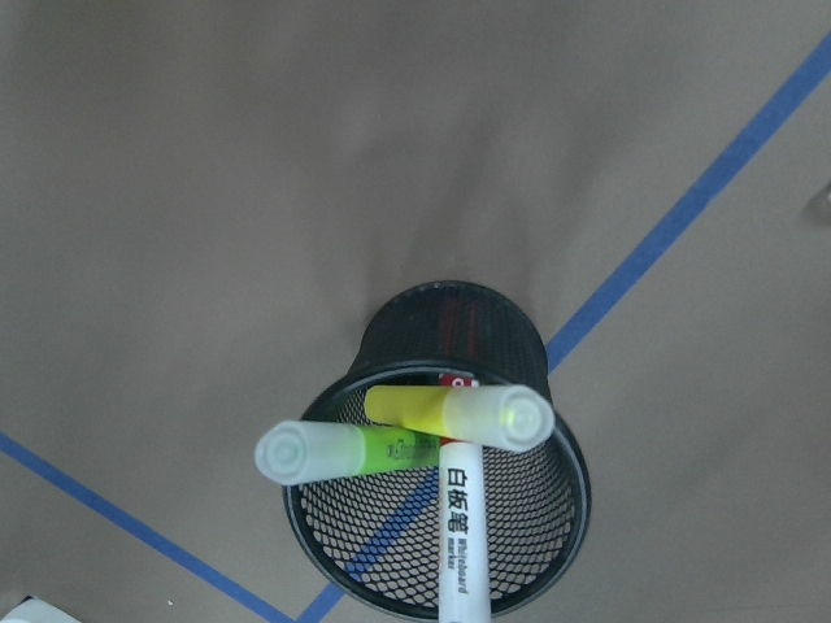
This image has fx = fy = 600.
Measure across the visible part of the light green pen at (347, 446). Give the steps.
Actual size: about 1.4 cm
Edge pixels: (347, 425), (347, 475)
Apparent size = 475 - 425 = 50 px
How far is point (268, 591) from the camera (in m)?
0.315
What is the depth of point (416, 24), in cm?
22.4
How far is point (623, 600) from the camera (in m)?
0.293
